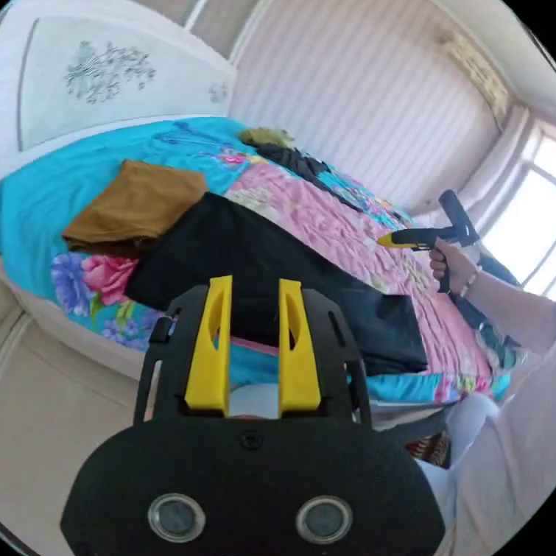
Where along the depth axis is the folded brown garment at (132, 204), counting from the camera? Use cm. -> It's 34.3 cm away.
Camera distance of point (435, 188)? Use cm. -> Looks like 200.6 cm.
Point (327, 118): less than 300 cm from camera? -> yes
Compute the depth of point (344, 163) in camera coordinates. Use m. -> Around 1.990 m.
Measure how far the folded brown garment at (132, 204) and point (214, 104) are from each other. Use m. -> I'd say 1.610 m.
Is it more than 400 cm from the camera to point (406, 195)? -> no
